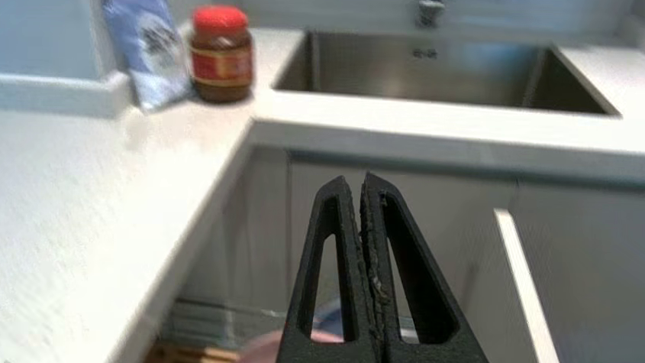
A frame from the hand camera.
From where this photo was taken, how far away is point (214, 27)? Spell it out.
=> Sixty-two centimetres.
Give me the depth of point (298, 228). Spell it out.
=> Seventy-four centimetres.
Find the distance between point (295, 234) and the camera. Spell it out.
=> Seventy-four centimetres.
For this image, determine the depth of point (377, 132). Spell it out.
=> Sixty-three centimetres.
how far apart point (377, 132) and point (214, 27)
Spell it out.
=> Twenty-four centimetres.
